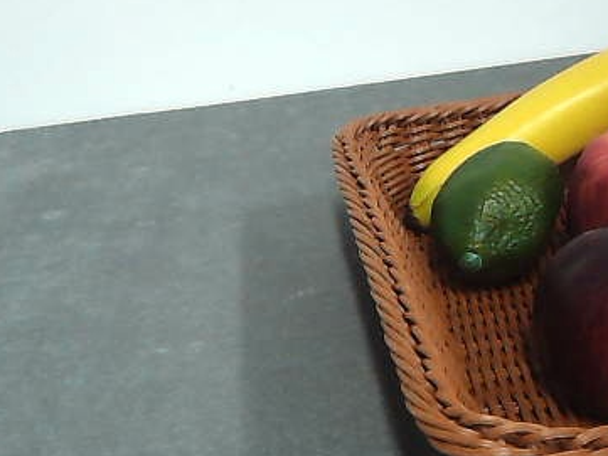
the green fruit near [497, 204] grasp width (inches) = 2.7
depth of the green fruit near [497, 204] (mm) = 341
